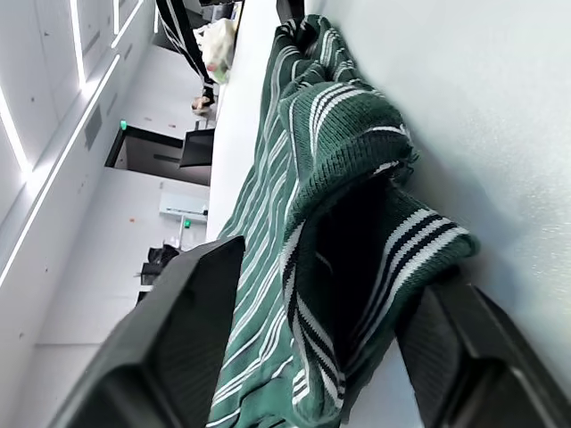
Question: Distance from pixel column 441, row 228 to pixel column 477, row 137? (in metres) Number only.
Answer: 0.038

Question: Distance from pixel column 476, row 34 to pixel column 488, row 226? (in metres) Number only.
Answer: 0.064

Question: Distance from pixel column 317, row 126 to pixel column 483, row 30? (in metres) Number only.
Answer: 0.060

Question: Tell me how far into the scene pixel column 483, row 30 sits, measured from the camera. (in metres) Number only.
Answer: 0.085

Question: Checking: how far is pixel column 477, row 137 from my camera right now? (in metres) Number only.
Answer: 0.080

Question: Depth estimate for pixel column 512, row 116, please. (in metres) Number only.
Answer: 0.073

